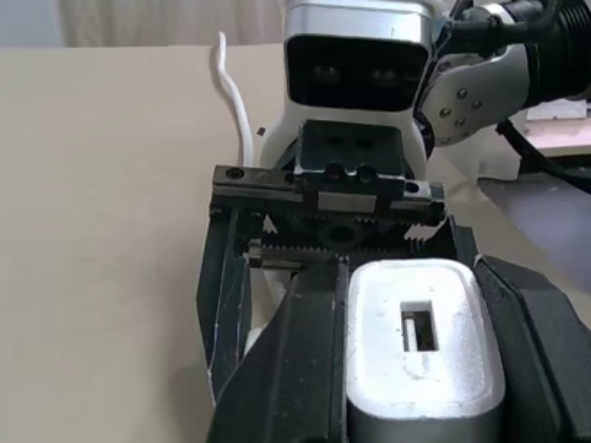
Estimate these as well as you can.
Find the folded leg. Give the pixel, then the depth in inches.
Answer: I can't find the folded leg in this picture.
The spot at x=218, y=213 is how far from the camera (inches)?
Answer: It's 7.3 inches away.
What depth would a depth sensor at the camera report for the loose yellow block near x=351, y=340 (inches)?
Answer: I don't see any loose yellow block in this image.
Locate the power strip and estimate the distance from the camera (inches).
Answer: This image doesn't seem to have a power strip in it.
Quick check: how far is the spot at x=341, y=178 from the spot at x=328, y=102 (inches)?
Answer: 1.1 inches or so.
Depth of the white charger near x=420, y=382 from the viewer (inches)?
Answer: The white charger near x=420, y=382 sits about 3.0 inches away.
